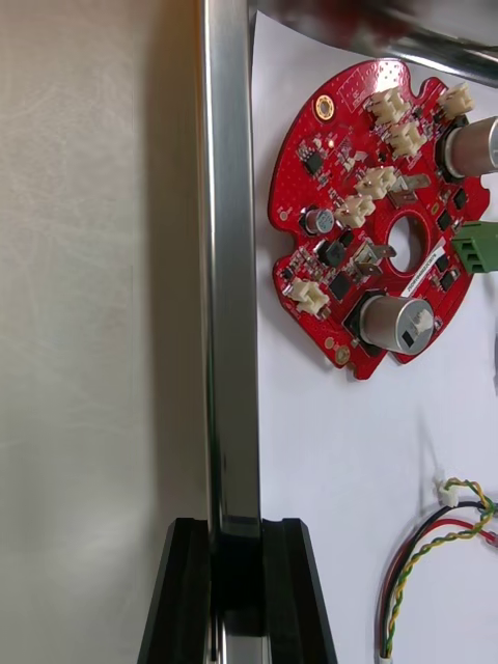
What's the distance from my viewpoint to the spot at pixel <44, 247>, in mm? roughly 96 millimetres
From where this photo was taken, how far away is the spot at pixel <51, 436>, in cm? roughly 9.9 centimetres
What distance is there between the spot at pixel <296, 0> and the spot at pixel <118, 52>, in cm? roughly 5.8 centimetres
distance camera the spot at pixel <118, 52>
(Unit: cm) roughly 10.1 centimetres
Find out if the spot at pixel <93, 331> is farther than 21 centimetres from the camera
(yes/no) no
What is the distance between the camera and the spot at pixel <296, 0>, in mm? roughly 120 millimetres
